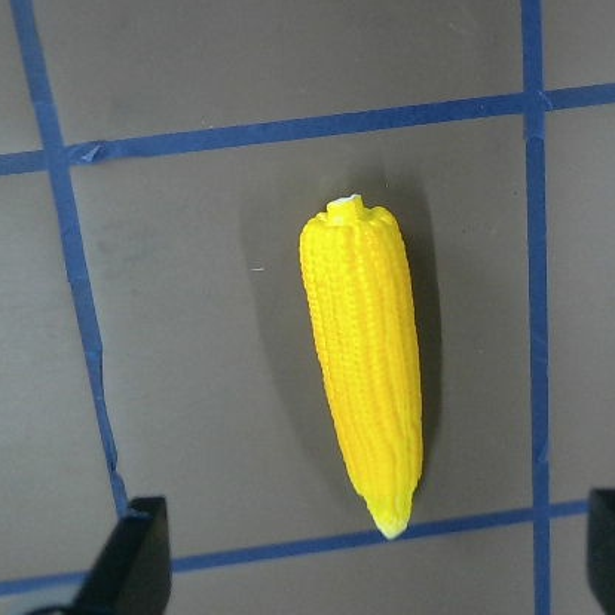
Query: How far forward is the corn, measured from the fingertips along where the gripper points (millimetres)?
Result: 167
